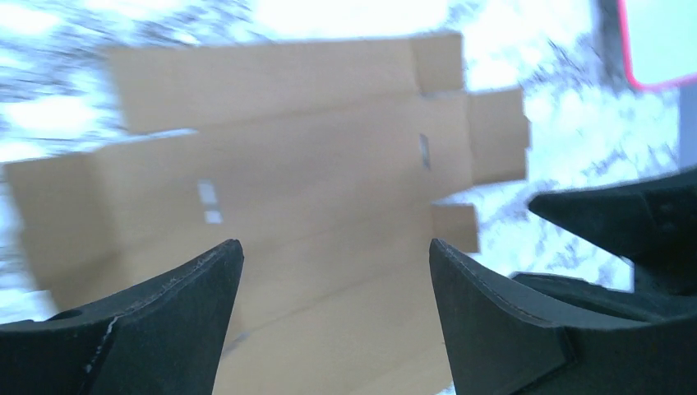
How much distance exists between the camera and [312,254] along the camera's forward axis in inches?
10.60

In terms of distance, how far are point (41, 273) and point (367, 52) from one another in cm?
25.1

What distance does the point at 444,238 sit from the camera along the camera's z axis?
331 mm

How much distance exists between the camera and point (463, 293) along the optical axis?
0.347 feet

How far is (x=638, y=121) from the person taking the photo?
471mm

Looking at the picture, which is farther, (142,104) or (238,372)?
(238,372)

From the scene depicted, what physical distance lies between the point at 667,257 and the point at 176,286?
26.4cm

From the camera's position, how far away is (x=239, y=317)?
0.248m

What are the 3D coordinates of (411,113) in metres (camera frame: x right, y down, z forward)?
(0.049, -0.073, 0.296)

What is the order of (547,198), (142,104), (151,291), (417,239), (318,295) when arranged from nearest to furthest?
(151,291)
(142,104)
(547,198)
(318,295)
(417,239)

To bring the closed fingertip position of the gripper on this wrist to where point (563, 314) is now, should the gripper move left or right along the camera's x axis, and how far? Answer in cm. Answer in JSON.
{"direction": "right", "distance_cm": 5.0}

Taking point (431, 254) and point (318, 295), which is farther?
point (318, 295)

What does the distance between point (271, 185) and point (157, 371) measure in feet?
0.569

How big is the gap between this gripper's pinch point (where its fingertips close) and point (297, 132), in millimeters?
127

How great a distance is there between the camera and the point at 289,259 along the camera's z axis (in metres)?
0.261

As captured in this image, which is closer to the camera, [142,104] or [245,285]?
[142,104]

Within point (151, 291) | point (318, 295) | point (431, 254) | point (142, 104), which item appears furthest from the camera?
point (318, 295)

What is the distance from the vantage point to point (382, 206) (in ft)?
0.965

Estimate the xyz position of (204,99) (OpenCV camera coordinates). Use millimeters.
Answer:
(-92, -64, 221)

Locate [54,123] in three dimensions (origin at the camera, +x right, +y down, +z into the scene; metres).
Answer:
(-0.159, -0.042, 0.188)

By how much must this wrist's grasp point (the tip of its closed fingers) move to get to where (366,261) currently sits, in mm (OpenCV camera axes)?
(19, 30, 144)

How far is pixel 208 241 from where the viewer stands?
233 mm

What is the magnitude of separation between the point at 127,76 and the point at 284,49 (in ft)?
0.318

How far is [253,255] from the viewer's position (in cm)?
24.8

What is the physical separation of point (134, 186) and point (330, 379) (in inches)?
8.14

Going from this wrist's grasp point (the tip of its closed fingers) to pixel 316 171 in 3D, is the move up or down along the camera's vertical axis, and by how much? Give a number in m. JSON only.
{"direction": "up", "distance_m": 0.041}

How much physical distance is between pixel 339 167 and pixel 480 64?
171 mm
